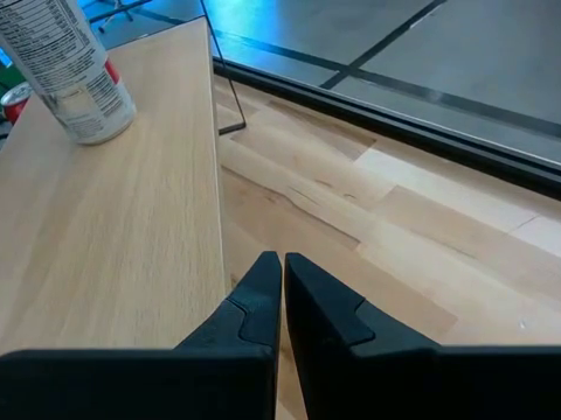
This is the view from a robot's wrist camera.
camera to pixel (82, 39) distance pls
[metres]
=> Roughly 0.225 m from the viewpoint.
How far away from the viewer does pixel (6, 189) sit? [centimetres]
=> I'd say 25.4 cm.
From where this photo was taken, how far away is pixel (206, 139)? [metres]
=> Roughly 0.239 m.
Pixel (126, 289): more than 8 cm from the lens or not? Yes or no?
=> yes
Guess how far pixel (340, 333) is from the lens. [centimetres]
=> The depth is 6.4 cm.
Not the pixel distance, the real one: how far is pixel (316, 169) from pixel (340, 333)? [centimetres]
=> About 34.8 cm.
